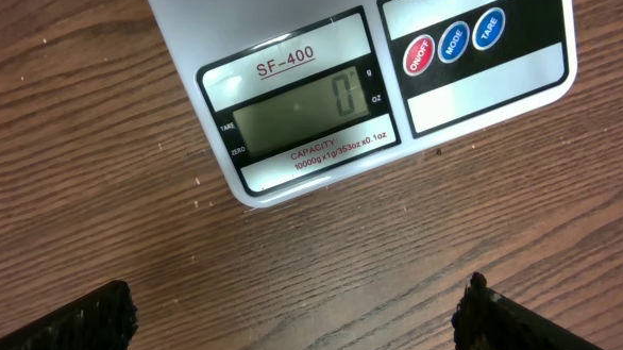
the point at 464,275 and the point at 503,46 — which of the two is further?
the point at 464,275

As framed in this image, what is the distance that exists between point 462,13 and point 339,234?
0.107 metres

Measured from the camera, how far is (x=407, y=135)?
0.145 meters

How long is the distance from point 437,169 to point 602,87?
0.275 ft

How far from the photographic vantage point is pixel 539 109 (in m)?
0.162

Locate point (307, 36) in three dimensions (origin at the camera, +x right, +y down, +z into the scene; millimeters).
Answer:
(-2, -52, 131)

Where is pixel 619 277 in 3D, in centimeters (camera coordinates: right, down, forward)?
(15.8, 5.2, 17.9)

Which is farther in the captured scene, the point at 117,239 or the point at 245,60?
the point at 117,239

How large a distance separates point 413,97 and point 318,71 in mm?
40

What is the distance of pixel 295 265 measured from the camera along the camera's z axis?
0.169m

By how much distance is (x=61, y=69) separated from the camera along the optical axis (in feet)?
0.483

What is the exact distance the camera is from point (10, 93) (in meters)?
0.148

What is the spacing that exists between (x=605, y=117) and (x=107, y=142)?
23.1 centimetres

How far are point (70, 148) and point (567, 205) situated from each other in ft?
0.778

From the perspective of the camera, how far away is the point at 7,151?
0.498ft

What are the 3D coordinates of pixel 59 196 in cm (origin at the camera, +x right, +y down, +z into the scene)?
(-11.8, 1.0, 15.6)

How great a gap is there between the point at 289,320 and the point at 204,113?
11.0 cm

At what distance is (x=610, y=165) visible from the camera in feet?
0.552

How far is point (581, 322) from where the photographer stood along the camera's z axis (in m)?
0.182

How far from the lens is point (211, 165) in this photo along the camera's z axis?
0.518 ft

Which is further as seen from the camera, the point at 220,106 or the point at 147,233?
the point at 147,233
